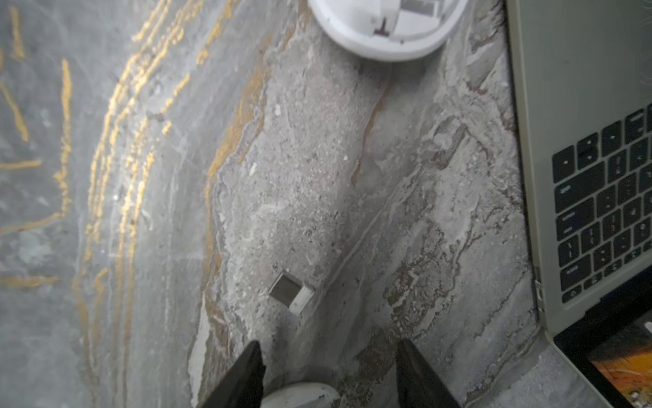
Prompt: Depth to the point at column 528, row 267, please. Use centimetres. Tell me briefly.
Response: 17 cm or so.

Prompt: depth of the point at column 50, row 35
Use centimetres. Tell me briefly.
Response: 9 cm.

Prompt: How far from the camera would you say the point at column 52, row 292 is? Use centimetres. Tell me briefly.
Response: 11 cm.

Prompt: How far does the point at column 436, row 62 sit from the point at column 613, row 151? Use centimetres. Answer in a sentence.
Response: It comes to 14 cm.

Prompt: What distance is the point at column 477, row 75 from the camera at? Use centimetres. Answer in a sentence.
Response: The point at column 477, row 75 sits about 13 cm away.

